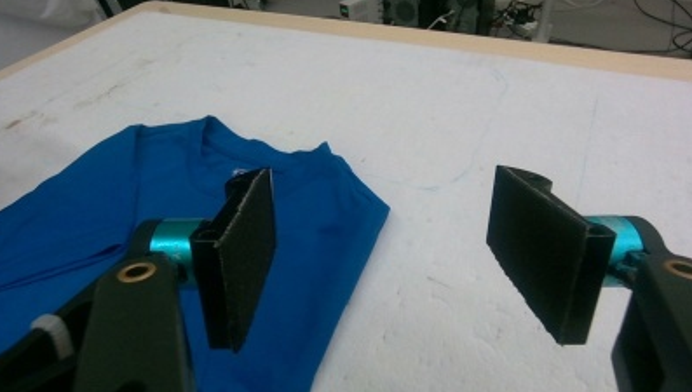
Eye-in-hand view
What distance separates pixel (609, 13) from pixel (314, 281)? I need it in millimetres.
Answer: around 2255 mm
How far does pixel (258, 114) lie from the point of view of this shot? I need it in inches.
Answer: around 14.1 in
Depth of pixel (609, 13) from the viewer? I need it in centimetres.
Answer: around 181.7 cm
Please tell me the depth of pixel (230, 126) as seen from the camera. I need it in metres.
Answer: around 0.349 m
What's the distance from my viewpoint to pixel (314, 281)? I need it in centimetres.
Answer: around 21.8 cm
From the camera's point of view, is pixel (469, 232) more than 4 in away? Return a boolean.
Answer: true
